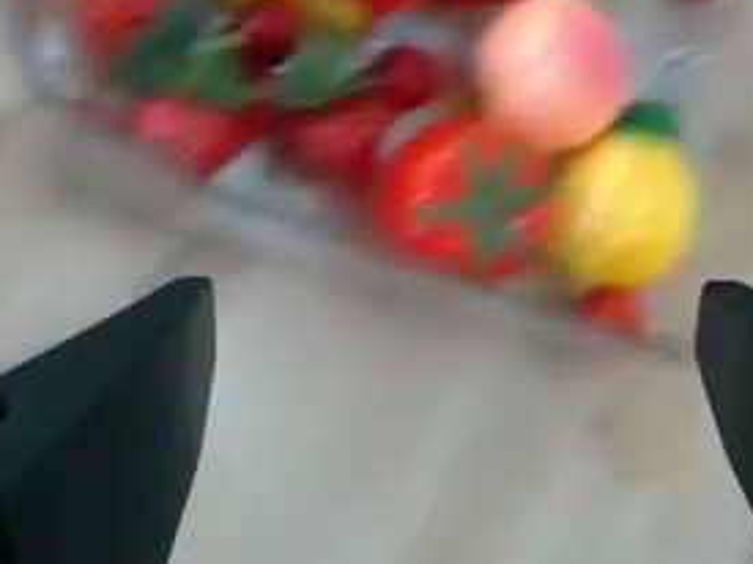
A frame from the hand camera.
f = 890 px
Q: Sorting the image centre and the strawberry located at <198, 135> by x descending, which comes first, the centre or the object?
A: the centre
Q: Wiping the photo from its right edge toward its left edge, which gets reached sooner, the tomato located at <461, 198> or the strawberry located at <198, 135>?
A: the tomato
